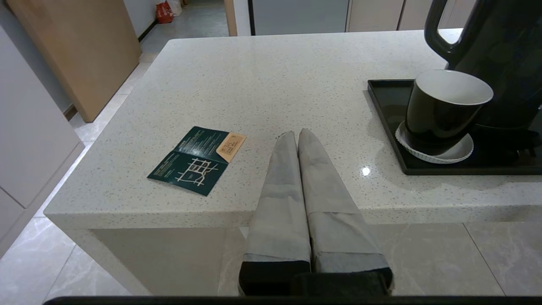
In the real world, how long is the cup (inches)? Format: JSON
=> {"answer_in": 4.7}
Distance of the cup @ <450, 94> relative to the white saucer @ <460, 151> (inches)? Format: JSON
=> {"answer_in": 3.3}
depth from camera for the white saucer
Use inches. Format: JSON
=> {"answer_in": 15.2}
